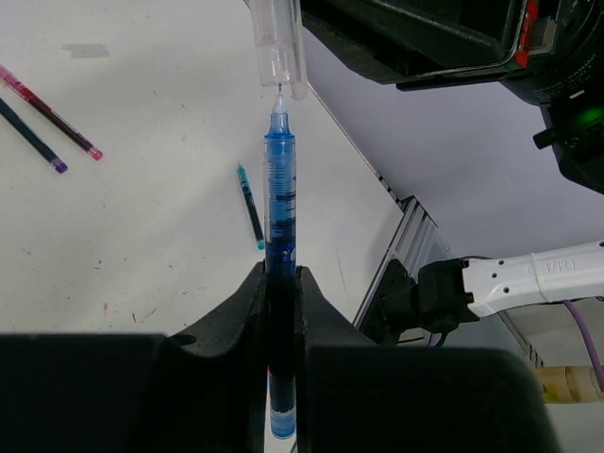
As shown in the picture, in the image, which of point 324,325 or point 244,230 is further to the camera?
point 244,230

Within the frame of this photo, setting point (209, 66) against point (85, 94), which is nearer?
point (85, 94)

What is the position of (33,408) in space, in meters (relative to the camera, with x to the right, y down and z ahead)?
(-0.023, 0.015, 0.031)

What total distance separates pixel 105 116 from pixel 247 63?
0.263 m

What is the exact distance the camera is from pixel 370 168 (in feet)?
2.340

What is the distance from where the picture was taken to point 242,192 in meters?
0.480

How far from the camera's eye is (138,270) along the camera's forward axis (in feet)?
1.189

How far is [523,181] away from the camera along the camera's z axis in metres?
0.654

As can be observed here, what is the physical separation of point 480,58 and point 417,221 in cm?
65.7

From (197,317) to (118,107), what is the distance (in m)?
0.248

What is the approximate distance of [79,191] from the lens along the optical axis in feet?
1.150

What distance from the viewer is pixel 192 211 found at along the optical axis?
0.424 meters

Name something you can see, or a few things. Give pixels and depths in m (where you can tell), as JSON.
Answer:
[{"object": "light blue pen", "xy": [250, 207], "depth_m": 0.476}, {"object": "dark pen", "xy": [30, 135], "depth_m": 0.334}, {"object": "clear pen cap", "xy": [280, 42]}, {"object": "red pen", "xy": [57, 117], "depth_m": 0.355}]

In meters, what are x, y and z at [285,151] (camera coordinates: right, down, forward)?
(-0.004, -0.022, 0.103)

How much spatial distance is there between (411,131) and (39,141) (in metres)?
0.580

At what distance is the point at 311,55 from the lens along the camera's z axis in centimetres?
68.8

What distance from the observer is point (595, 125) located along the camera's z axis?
20.2 cm

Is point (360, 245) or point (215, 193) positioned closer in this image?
point (215, 193)
